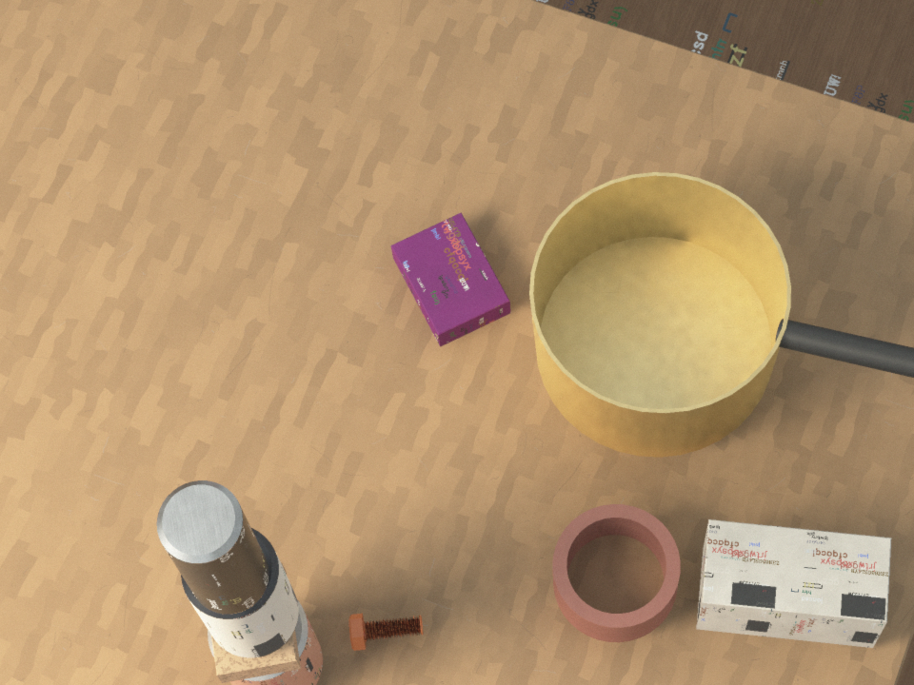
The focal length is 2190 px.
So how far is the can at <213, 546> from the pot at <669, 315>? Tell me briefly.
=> That's roughly 0.58 m.
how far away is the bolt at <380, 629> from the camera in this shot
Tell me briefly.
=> Roughly 1.70 m.
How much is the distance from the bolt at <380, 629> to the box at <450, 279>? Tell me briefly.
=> Just about 0.29 m.
